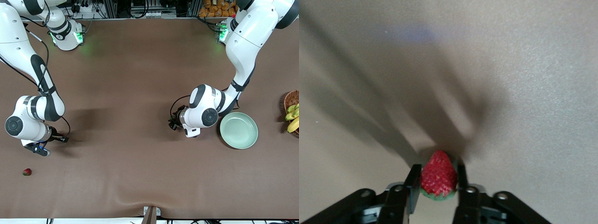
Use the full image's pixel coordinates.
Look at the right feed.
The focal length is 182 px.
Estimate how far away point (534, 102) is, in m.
0.115
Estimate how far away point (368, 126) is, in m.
0.141
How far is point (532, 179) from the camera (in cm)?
15.5
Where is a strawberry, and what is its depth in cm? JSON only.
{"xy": [438, 176], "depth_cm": 13.5}
